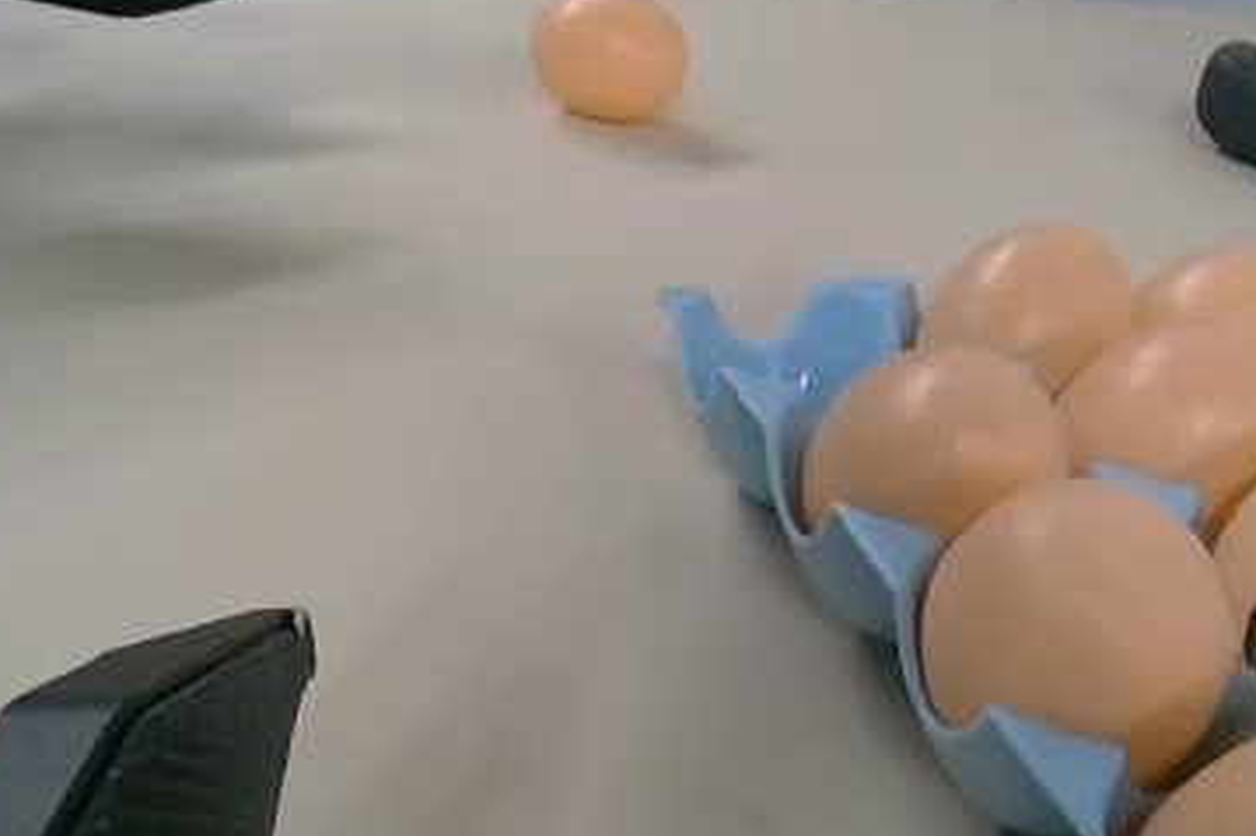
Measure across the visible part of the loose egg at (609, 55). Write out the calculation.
Physical size ≈ 5.0 cm
Endpoints: (533, 55), (687, 55)
Size in pixels = 687 - 533 = 154 px
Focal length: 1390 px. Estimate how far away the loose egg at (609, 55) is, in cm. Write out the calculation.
Distance = focal length · physical size / size in pixels = 1390 · 5.0 / 154 = 45.1 cm
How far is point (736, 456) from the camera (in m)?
0.26
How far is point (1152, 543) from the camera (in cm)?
18.7
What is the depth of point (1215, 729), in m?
0.18
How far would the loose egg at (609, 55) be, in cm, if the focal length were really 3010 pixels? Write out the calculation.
Distance = focal length · physical size / size in pixels = 3010 · 5.0 / 154 = 97.7 cm
